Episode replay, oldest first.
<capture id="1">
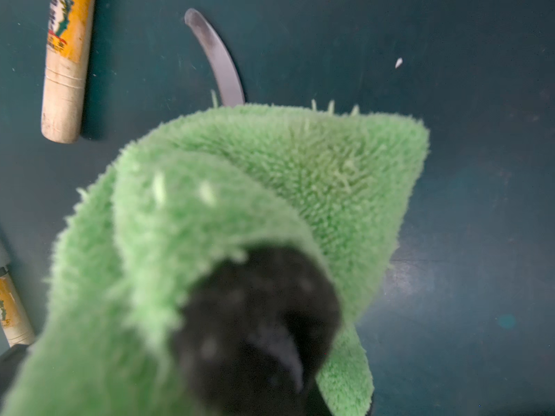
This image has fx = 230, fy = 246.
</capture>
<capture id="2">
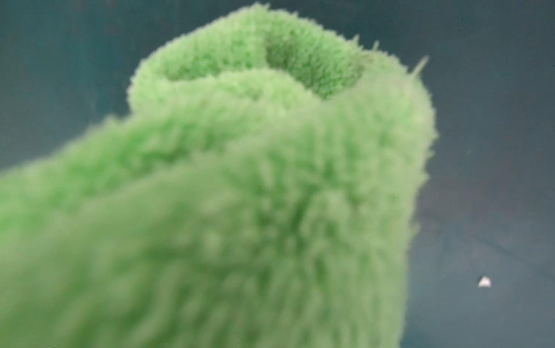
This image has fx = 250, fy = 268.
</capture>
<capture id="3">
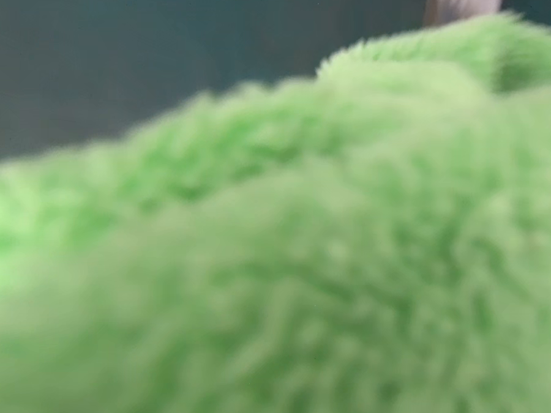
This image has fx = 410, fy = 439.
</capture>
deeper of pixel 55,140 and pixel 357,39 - pixel 55,140
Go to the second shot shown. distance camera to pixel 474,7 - 0.072 m
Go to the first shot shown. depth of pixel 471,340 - 0.166 m
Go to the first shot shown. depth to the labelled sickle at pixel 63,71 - 0.162 m
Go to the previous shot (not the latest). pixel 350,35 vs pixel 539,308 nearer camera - pixel 350,35
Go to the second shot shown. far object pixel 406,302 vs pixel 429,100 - pixel 406,302
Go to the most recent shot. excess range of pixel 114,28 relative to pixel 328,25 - 0.027 m
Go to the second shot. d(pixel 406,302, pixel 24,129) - 0.160 m
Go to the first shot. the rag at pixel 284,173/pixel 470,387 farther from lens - pixel 470,387
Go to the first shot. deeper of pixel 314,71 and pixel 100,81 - pixel 100,81
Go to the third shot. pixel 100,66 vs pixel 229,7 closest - pixel 229,7
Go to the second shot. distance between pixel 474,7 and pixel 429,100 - 0.026 m
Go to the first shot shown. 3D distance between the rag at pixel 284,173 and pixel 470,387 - 0.211 m
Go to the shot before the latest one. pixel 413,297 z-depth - 0.108 m
